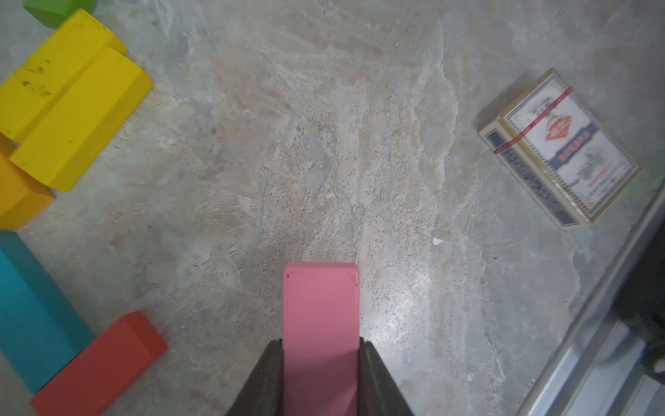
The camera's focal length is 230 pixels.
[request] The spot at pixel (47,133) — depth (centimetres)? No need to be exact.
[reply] 14 centimetres.
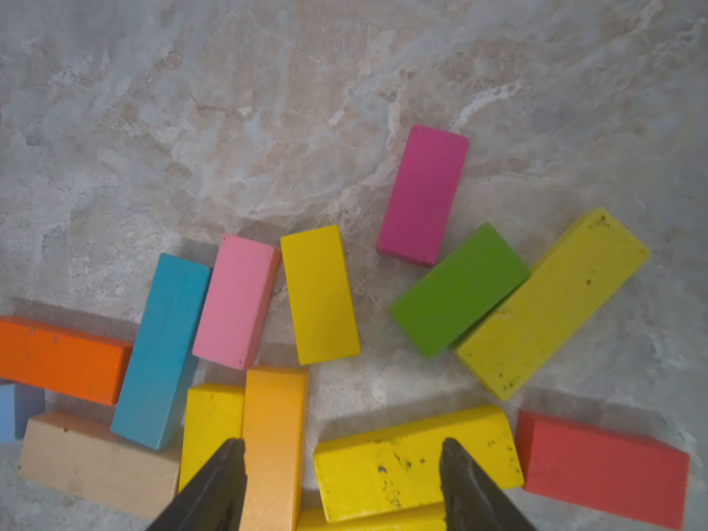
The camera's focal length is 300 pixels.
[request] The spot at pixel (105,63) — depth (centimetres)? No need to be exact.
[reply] 19 centimetres.
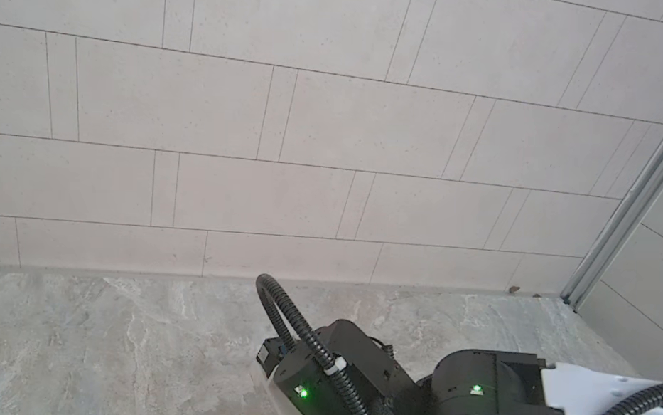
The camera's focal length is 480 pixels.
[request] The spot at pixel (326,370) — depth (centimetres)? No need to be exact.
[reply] 30 centimetres.
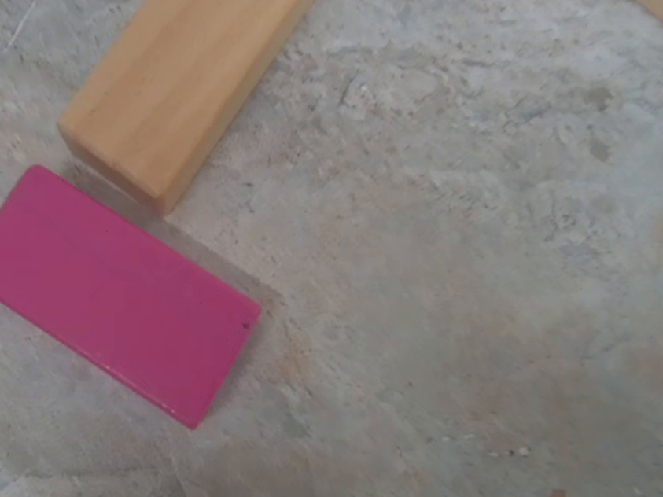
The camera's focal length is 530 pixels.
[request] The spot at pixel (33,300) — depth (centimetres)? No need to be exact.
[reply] 10 centimetres.
